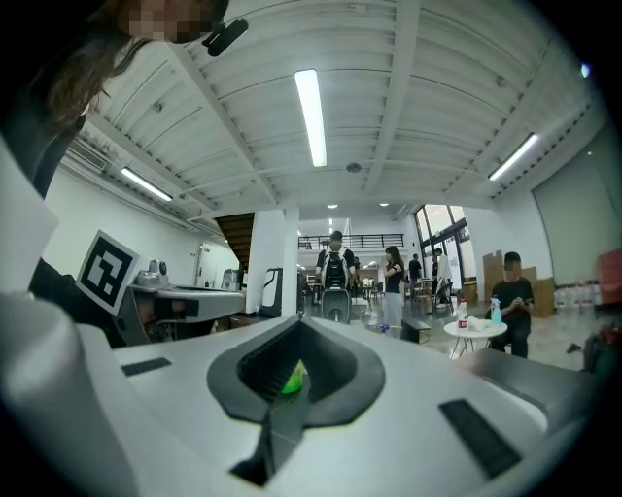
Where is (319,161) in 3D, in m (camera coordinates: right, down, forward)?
(0.180, -1.092, 1.691)

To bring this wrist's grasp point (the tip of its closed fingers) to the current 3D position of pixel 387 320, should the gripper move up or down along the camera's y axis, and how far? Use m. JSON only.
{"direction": "down", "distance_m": 1.030}

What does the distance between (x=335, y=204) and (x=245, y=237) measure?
2.57 m

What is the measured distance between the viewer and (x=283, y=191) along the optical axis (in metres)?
2.87

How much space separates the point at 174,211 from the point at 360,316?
497.6cm

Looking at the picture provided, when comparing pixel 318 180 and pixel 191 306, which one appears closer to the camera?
pixel 191 306

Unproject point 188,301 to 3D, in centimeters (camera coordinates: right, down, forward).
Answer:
(-12.1, 5.5, 12.3)

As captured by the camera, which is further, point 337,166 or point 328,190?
point 328,190

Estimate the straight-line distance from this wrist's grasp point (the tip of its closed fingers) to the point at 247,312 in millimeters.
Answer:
3111

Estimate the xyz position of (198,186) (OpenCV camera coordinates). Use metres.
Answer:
(-1.889, -1.093, 2.175)

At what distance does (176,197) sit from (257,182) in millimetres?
1698

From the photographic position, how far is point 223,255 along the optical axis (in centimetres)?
500.1

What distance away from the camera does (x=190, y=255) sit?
3874 mm

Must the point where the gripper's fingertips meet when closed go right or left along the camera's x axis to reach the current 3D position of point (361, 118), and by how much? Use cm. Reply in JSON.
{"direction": "right", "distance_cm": 66.4}

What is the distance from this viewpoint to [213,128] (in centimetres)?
137.3

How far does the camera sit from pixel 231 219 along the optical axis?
363.2 cm

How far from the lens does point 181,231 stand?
3.59 metres

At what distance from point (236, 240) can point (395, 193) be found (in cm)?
409.0

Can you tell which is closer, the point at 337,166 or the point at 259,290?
the point at 337,166

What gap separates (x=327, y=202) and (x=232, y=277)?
10.060 feet

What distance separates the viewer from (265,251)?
10.951ft

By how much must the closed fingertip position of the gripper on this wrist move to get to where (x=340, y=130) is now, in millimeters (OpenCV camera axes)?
(454, -1529, 1421)

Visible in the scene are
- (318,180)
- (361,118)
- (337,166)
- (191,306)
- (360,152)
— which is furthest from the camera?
(318,180)

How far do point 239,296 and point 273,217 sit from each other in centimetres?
371.0

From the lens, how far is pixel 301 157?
6.568 feet

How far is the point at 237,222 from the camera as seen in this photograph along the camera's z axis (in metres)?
3.67

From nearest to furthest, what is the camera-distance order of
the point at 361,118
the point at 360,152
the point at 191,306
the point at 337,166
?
the point at 191,306
the point at 361,118
the point at 360,152
the point at 337,166
